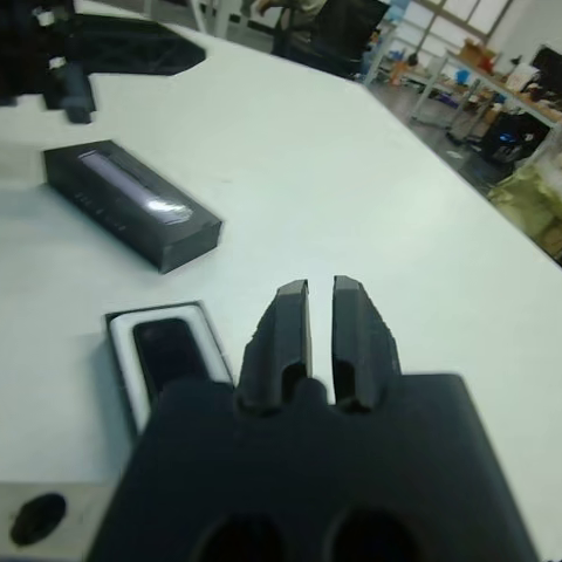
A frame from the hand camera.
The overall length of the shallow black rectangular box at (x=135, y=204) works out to 4.5 in.
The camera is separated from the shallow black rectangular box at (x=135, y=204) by 8.8 in.
